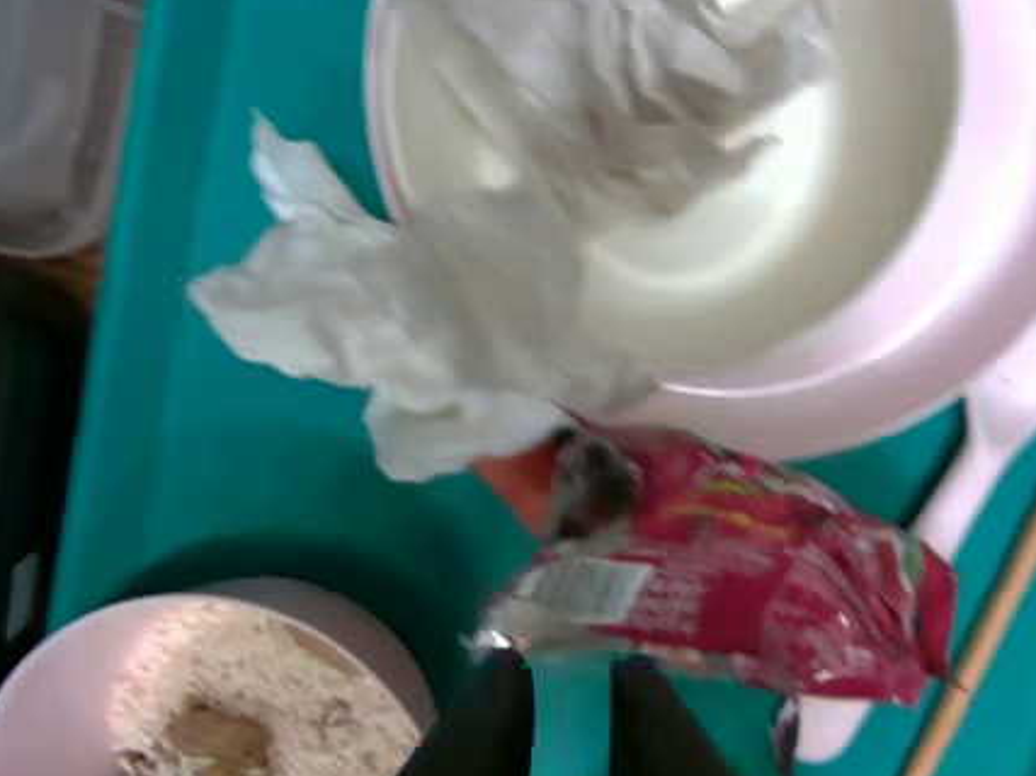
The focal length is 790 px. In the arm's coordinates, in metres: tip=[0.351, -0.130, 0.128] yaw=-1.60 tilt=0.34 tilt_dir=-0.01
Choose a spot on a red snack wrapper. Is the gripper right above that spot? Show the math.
Red snack wrapper: pixel (712, 566)
Where the gripper would land: (570, 474)
Error right in the image: about 0.026 m
Error up in the image: about 0.001 m
Image right, in the arm's axes = (cos(yaw), sin(yaw)) = (cos(-1.60), sin(-1.60)) = (-0.029, -1.000)
Image up, in the arm's axes = (-sin(yaw), cos(yaw)) = (1.000, -0.029)
Move = error right * image right + error up * image up = 0.026 * (-0.029, -1.000) + 0.001 * (1.000, -0.029) = (0.000, -0.026) m
New position = tip + move = (0.351, -0.130) + (0.000, -0.026) = (0.351, -0.156) m
Distance to move = sqrt(0.000^2 + (-0.026)^2) = 0.026 m
Lined up (within 0.02 m)? 0.026 >= 0.02, so no
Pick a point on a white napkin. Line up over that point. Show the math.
White napkin: pixel (420, 311)
Where the gripper would land: (570, 474)
Error right in the image: about -0.027 m
Error up in the image: about 0.045 m
Image right, in the arm's axes = (cos(yaw), sin(yaw)) = (cos(-1.60), sin(-1.60)) = (-0.029, -1.000)
Image up, in the arm's axes = (-sin(yaw), cos(yaw)) = (1.000, -0.029)
Move = error right * image right + error up * image up = -0.027 * (-0.029, -1.000) + 0.045 * (1.000, -0.029) = (0.046, 0.026) m
New position = tip + move = (0.351, -0.130) + (0.046, 0.026) = (0.397, -0.104) m
Distance to move = sqrt(0.046^2 + 0.026^2) = 0.053 m
Lined up before moving (within 0.02 m)? 0.053 >= 0.02, so no
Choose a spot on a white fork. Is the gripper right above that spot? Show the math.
White fork: pixel (1015, 394)
Where the gripper would land: (570, 474)
Error right in the image: about 0.120 m
Error up in the image: about 0.026 m
Image right, in the arm's axes = (cos(yaw), sin(yaw)) = (cos(-1.60), sin(-1.60)) = (-0.029, -1.000)
Image up, in the arm's axes = (-sin(yaw), cos(yaw)) = (1.000, -0.029)
Move = error right * image right + error up * image up = 0.120 * (-0.029, -1.000) + 0.026 * (1.000, -0.029) = (0.023, -0.121) m
New position = tip + move = (0.351, -0.130) + (0.023, -0.121) = (0.374, -0.251) m
Distance to move = sqrt(0.023^2 + (-0.121)^2) = 0.123 m
Lined up (within 0.02 m)? 0.123 >= 0.02, so no
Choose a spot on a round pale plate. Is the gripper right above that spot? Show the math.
Round pale plate: pixel (913, 321)
Where the gripper would land: (570, 474)
Error right in the image: about 0.091 m
Error up in the image: about 0.045 m
Image right, in the arm's axes = (cos(yaw), sin(yaw)) = (cos(-1.60), sin(-1.60)) = (-0.029, -1.000)
Image up, in the arm's axes = (-sin(yaw), cos(yaw)) = (1.000, -0.029)
Move = error right * image right + error up * image up = 0.091 * (-0.029, -1.000) + 0.045 * (1.000, -0.029) = (0.042, -0.092) m
New position = tip + move = (0.351, -0.130) + (0.042, -0.092) = (0.393, -0.222) m
Distance to move = sqrt(0.042^2 + (-0.092)^2) = 0.101 m
Lined up (within 0.02 m)? 0.101 >= 0.02, so no
